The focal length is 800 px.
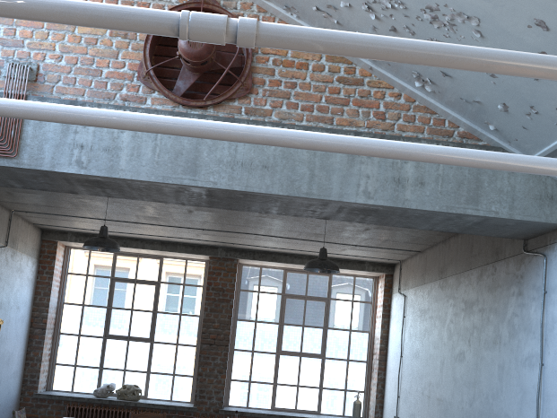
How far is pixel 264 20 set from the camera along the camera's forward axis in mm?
7569

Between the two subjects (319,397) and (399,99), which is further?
(319,397)

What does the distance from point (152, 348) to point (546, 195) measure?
10246mm

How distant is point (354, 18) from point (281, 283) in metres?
9.94

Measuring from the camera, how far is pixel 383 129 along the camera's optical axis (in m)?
7.45

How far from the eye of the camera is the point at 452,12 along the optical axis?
5804 millimetres

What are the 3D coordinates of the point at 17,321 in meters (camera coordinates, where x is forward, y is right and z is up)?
(14.11, -4.63, -2.00)

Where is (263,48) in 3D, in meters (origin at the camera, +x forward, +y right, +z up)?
(7.52, -0.14, 1.50)

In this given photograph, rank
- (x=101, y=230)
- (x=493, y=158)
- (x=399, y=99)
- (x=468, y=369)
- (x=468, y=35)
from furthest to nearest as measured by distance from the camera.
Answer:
(x=101, y=230) > (x=468, y=369) > (x=399, y=99) > (x=468, y=35) > (x=493, y=158)

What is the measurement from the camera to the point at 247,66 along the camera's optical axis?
743 centimetres

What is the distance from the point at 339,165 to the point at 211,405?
8895 mm

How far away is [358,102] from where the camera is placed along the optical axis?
7487 mm

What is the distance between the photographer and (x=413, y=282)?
13669 millimetres

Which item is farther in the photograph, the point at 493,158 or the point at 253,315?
the point at 253,315

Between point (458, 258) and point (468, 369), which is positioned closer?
point (468, 369)

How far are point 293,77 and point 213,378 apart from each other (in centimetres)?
886

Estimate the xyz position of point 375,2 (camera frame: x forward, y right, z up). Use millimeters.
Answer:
(6308, 764, 1626)

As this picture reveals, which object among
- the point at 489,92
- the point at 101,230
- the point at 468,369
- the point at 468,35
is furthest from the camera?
the point at 101,230

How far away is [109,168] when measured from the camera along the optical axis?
23.4ft

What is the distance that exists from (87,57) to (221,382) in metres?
8.96

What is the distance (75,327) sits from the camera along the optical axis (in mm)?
15808

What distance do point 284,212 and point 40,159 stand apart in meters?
2.42

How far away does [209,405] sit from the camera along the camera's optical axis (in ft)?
49.0
